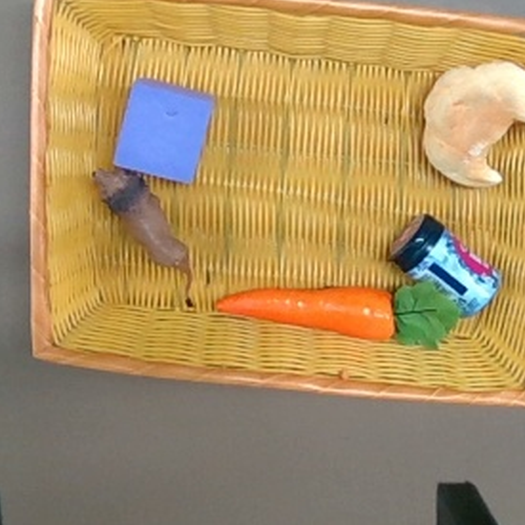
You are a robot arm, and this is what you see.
Question: Between the claim that the carrot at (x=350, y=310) is further left than the purple cube at (x=167, y=117) and the claim that the purple cube at (x=167, y=117) is further left than the carrot, which is correct, the first claim or the second claim?
Answer: the second claim

Question: In the sentence 'the purple cube at (x=167, y=117) is ___ than the yellow wicker tray at (x=315, y=174)', which word makes the sentence true, smaller or bigger?
Answer: smaller

Question: Which side of the photo is the carrot on, left or right?
Answer: right

Question: If a report wrongly lists one of the purple cube at (x=167, y=117) or the yellow wicker tray at (x=315, y=174) as the smaller, which one does it list?
Answer: the yellow wicker tray

